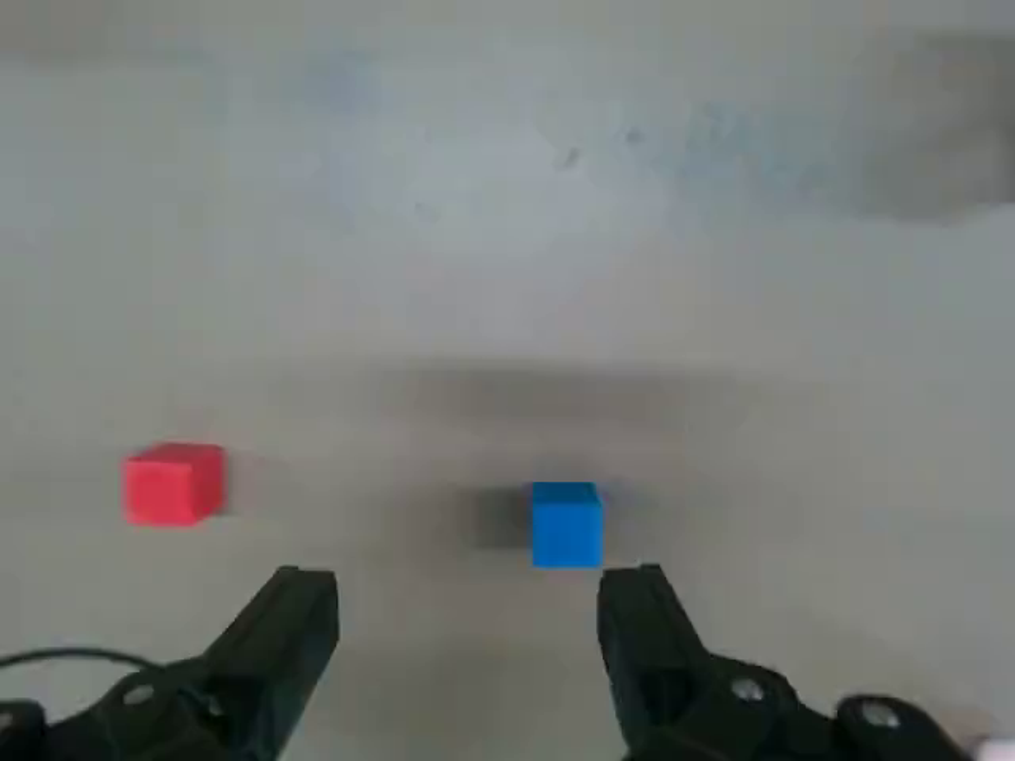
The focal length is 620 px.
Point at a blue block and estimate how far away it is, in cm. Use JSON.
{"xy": [565, 508], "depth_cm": 30.6}
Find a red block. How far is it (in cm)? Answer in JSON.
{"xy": [175, 482], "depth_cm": 30.9}
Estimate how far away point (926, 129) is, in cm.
31.1
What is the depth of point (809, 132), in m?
0.312
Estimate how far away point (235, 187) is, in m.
0.317
